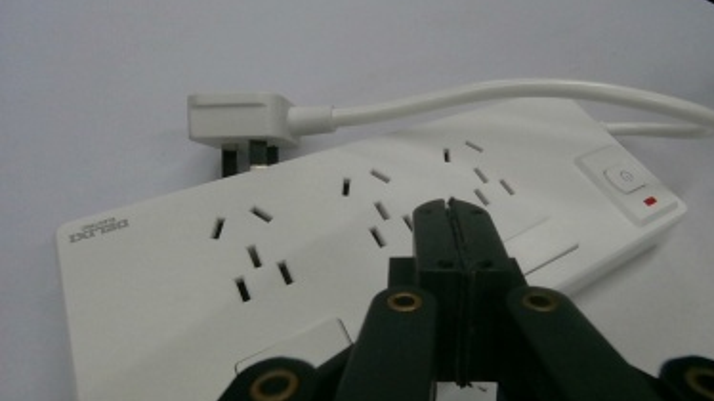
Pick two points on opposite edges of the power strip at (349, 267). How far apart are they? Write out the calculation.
Physical size: about 20.8 cm
Opposite edges: (73, 346), (657, 181)
Apparent size = sqrt((657 - 73)^2 + (346 - 181)^2) = 607 px
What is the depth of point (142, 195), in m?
0.160
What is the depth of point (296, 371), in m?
0.060
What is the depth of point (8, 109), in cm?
17.5
